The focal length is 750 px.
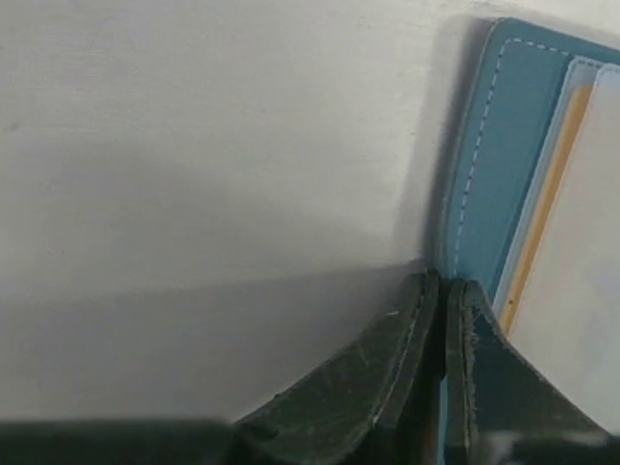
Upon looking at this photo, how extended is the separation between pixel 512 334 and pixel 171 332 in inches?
2.80

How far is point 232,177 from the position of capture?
5.13 inches

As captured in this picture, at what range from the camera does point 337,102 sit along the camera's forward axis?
13.3 centimetres

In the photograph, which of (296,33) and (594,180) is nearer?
(296,33)

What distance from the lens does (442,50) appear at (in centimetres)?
13.8

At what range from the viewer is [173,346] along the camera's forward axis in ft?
0.445

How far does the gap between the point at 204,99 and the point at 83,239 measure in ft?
0.093

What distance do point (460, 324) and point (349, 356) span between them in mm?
20

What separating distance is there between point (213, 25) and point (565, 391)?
115 millimetres

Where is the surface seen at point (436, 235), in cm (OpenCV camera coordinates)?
(2.5, 0.1, 15.0)

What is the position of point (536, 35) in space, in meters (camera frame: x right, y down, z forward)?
(0.044, -0.039, 0.141)

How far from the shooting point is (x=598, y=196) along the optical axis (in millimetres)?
156

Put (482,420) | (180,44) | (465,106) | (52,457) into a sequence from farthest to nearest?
(465,106), (180,44), (482,420), (52,457)

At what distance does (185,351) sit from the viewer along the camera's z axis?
13.7 cm

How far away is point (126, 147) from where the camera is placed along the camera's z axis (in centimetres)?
12.3

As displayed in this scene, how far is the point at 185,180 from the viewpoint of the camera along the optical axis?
128 millimetres

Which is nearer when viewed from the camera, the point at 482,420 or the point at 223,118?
the point at 482,420

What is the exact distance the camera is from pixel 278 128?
0.429 feet

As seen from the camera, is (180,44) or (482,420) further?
(180,44)

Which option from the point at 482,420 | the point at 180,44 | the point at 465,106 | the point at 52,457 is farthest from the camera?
the point at 465,106

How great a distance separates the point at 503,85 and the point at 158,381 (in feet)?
0.270

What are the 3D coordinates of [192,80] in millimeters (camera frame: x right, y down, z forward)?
(-18, -24, 123)

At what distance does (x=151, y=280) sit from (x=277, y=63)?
41mm
